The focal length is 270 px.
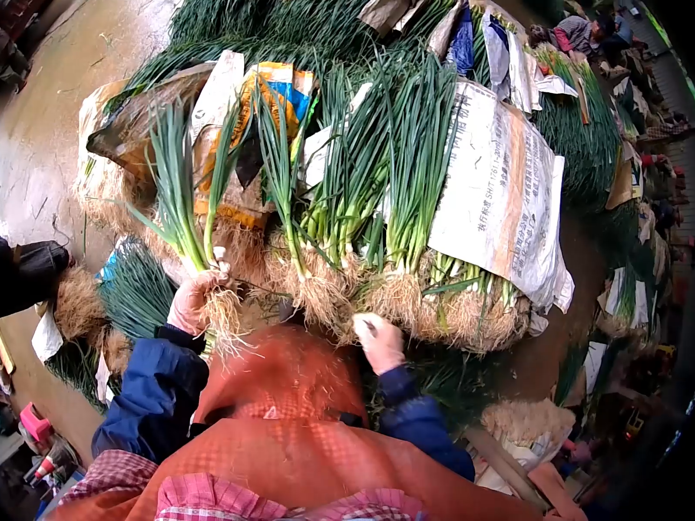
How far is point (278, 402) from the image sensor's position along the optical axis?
1.245 feet

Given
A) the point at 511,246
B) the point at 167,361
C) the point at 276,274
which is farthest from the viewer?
the point at 276,274

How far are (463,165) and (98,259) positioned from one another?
164.3 cm

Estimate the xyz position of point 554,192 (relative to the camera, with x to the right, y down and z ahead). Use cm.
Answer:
(63.3, -18.8, 60.7)

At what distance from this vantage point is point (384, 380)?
0.400 meters

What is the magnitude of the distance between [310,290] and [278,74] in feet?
1.982

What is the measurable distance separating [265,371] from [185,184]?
0.370 m

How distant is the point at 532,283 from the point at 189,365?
2.316 feet

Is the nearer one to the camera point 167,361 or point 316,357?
point 167,361

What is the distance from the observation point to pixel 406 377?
390mm

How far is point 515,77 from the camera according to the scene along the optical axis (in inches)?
37.89

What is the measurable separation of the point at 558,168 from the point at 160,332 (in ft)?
3.572

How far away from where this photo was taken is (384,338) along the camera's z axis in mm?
429

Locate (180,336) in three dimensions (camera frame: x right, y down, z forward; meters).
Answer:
(-0.219, 0.105, 0.295)

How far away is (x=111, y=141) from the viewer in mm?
449

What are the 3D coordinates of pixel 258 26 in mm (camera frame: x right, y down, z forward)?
(-410, -1165, 882)

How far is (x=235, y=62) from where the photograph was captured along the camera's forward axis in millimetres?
634

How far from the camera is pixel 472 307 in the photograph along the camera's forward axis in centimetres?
50.0

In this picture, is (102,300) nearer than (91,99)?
No

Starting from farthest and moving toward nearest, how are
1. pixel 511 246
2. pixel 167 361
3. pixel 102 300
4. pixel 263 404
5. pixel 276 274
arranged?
pixel 102 300
pixel 276 274
pixel 511 246
pixel 263 404
pixel 167 361

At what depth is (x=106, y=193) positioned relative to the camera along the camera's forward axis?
551mm

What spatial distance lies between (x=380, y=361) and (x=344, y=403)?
11.6cm

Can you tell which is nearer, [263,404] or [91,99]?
[263,404]
